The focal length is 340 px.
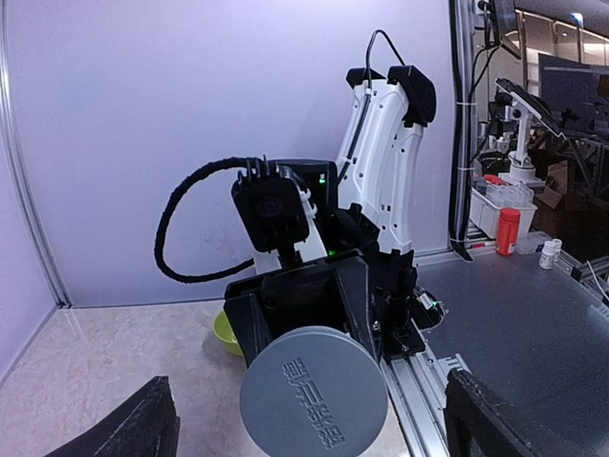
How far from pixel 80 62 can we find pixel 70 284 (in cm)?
54.4

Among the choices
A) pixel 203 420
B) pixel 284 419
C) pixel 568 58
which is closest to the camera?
pixel 284 419

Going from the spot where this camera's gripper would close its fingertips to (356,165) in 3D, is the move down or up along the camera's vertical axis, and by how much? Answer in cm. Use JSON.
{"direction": "up", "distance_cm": 12.0}

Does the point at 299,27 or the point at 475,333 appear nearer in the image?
the point at 475,333

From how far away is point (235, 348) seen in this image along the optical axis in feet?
1.611

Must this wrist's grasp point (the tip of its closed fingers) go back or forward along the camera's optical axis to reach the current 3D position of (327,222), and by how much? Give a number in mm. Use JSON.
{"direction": "forward", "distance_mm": 229}

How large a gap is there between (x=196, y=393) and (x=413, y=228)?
1.885 feet

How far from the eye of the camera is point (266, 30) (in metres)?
0.561

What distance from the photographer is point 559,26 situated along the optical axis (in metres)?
3.100

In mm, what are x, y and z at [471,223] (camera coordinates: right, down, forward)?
(482, -17, 899)

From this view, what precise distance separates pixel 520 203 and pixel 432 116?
0.482 meters

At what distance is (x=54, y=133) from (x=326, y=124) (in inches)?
23.61

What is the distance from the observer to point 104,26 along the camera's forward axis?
0.509m

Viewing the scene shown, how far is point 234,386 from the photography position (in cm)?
46.0

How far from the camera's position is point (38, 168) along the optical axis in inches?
23.61

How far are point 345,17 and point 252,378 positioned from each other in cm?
64.9

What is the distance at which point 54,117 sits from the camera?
1.852ft

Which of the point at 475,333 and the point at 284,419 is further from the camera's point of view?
the point at 475,333

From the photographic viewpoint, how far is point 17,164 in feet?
1.873

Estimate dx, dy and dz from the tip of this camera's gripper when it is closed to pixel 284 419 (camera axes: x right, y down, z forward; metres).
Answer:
(-0.010, 0.030, 0.032)

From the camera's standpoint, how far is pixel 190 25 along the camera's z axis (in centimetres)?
53.9

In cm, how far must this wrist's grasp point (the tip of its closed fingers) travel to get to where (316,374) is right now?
3.5

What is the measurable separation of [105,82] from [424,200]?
73.9cm

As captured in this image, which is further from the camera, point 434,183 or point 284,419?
point 434,183

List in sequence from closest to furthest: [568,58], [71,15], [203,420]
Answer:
1. [203,420]
2. [71,15]
3. [568,58]

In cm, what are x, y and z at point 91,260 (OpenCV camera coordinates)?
(-52.0, 7.6, 70.2)

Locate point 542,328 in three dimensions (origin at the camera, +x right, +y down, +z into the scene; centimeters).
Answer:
(42.1, 17.7, 47.7)
